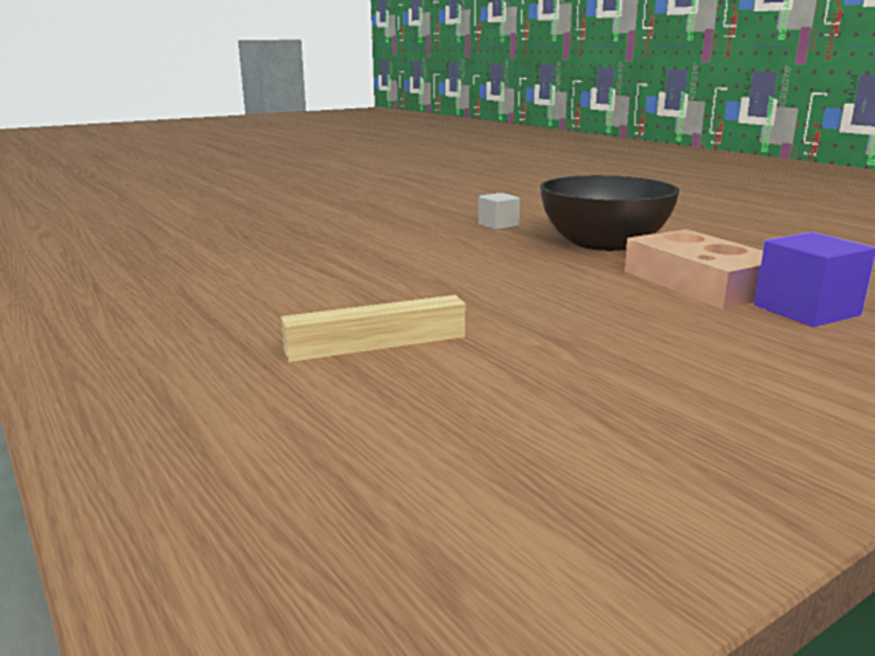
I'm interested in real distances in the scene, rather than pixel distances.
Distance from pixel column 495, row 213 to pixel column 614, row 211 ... 15 centimetres
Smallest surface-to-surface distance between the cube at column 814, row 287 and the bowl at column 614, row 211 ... 13 centimetres
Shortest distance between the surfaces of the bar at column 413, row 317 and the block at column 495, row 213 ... 28 centimetres
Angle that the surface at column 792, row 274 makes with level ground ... 90°
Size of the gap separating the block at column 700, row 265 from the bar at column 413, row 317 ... 19 centimetres
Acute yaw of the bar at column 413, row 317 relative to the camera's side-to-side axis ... 20°
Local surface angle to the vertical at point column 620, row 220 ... 20°
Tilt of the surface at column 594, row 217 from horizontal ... 72°
